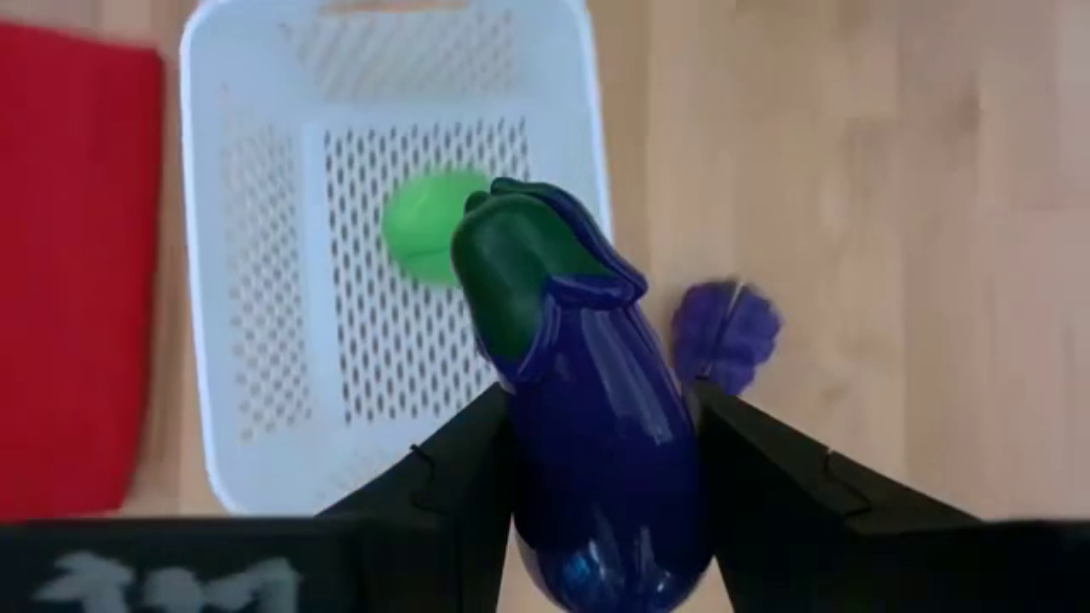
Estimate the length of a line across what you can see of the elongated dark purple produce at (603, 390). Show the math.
Real size ≈ 2.6 cm
Edge pixels: (511, 412), (672, 374)
Size in pixels = √((672 - 511)² + (412 - 374)²) = 165 px
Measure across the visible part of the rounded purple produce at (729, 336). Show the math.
Real size ≈ 4.7 cm
Edge pixels: (671, 320), (773, 348)
Size in pixels = √((773 - 671)² + (348 - 320)²) = 106 px
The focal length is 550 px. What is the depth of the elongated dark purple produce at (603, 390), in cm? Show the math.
Depth = focal length × real size / size in pixels = 550 × 2.6 / 165 = 8.7 cm
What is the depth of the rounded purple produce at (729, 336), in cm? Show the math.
Depth = focal length × real size / size in pixels = 550 × 4.7 / 106 = 24.4 cm
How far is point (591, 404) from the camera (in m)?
0.081
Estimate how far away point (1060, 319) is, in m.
0.298
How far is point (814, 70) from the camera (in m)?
0.296
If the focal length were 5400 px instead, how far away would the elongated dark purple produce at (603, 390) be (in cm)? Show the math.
Depth = focal length × real size / size in pixels = 5400 × 2.6 / 165 = 85.1 cm
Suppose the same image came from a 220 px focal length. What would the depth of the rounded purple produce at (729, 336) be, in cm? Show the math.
Depth = focal length × real size / size in pixels = 220 × 4.7 / 106 = 9.8 cm
